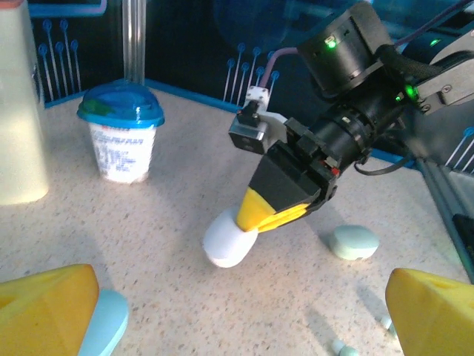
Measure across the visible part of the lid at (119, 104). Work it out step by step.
Real span ≈ 8.8 cm
Edge pixels: (80, 104), (158, 104)
Span in pixels = 158 - 80 = 78 px
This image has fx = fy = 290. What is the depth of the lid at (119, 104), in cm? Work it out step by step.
Distance from the camera = focal length * real span / span in pixels = 290 * 8.8 / 78 = 32.7 cm
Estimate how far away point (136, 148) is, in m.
0.355
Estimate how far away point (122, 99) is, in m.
0.349
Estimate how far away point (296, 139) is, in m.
0.262
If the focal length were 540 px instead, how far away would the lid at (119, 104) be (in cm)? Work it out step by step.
Distance from the camera = focal length * real span / span in pixels = 540 * 8.8 / 78 = 60.9 cm
